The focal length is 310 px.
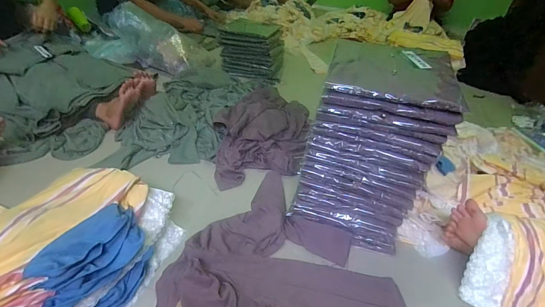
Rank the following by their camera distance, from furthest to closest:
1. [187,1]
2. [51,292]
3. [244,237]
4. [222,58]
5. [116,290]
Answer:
[187,1], [222,58], [244,237], [116,290], [51,292]

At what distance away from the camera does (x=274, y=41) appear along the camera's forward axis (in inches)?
61.05

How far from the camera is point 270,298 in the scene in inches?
25.89

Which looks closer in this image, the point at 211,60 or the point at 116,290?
the point at 116,290

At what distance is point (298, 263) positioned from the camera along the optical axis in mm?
744

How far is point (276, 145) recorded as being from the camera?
1.127 m

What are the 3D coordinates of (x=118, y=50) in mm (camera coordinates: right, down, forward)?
(-792, -528, 1592)

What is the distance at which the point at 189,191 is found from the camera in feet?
3.036

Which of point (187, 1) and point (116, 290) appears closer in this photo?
point (116, 290)

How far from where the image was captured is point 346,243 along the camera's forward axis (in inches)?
30.58

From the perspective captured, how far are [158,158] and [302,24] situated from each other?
5.493ft

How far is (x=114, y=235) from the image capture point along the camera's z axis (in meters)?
0.618

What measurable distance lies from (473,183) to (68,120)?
1.331 metres

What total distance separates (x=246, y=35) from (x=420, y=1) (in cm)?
154.2

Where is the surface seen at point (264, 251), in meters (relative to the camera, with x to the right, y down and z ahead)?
(-0.018, 0.239, 0.755)

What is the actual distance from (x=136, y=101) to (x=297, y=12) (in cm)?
157.8

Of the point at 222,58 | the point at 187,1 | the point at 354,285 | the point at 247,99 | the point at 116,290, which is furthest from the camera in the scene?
the point at 187,1

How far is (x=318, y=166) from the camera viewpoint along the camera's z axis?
73.3 centimetres

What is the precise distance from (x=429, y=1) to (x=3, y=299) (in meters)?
2.779

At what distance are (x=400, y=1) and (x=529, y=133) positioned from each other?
158.0 centimetres

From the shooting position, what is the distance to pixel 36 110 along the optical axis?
1.123 metres

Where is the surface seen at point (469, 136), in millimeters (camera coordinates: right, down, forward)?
(653, -55, 1029)

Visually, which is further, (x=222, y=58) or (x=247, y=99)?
(x=222, y=58)
